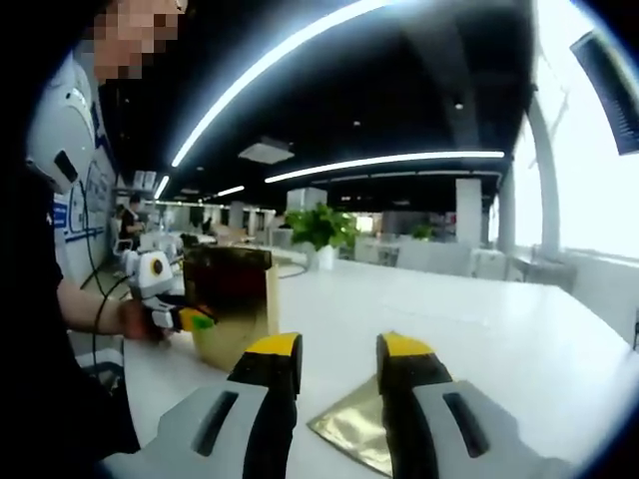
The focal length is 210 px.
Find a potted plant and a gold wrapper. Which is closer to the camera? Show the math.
Potted plant: at (322, 227), depth ≈ 97.0 cm
Gold wrapper: at (353, 409), depth ≈ 18.1 cm
Depths: 18.1 < 97.0
Closer: gold wrapper
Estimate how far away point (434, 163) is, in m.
4.39
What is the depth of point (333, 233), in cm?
97.0
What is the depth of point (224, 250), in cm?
21.1
